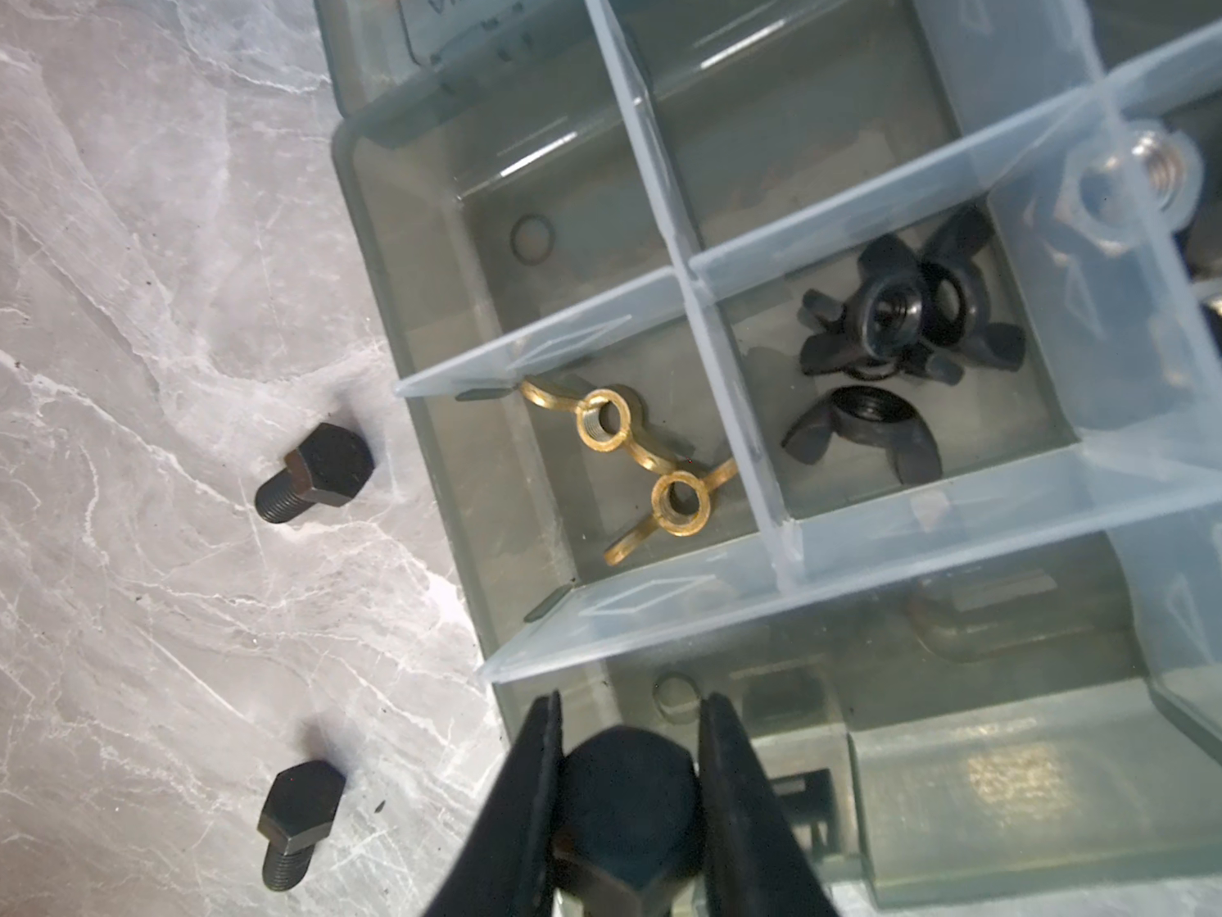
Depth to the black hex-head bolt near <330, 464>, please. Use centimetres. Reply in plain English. The black hex-head bolt near <330, 464> appears at a camera distance of 18.3 centimetres.
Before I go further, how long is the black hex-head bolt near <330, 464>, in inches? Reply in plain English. The physical length of the black hex-head bolt near <330, 464> comes to roughly 1.7 inches.
